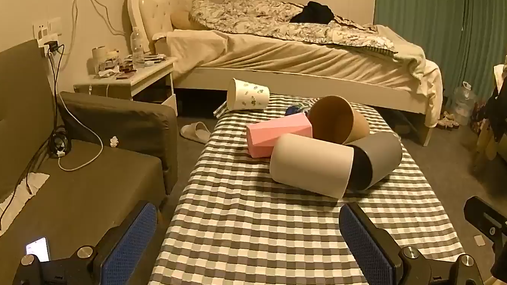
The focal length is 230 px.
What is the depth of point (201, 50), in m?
1.331
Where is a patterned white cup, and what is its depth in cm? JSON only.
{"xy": [244, 95], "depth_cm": 48.0}
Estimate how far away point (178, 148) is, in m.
1.278
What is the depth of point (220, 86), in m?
1.389
